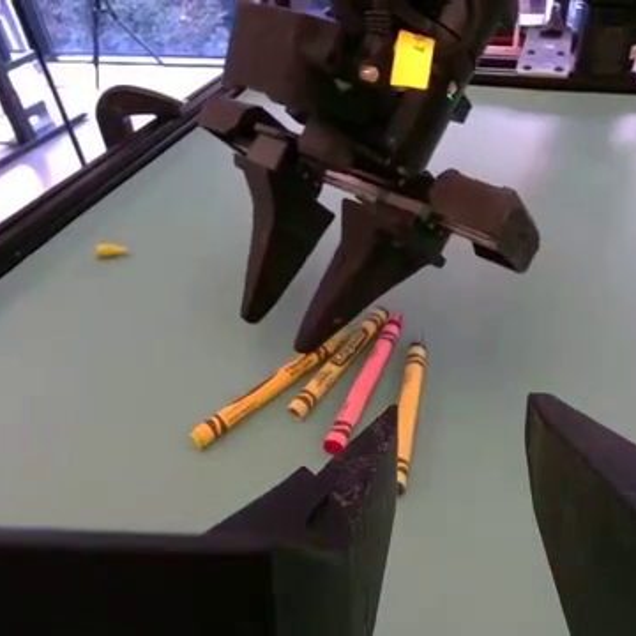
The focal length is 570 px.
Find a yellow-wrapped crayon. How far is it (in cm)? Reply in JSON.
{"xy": [242, 407], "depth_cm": 24.9}
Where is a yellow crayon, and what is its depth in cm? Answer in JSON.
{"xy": [322, 382], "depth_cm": 26.2}
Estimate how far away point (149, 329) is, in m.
0.301
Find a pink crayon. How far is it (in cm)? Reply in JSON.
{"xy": [352, 414], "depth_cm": 24.7}
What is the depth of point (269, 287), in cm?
27.8
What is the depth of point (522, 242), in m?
0.223
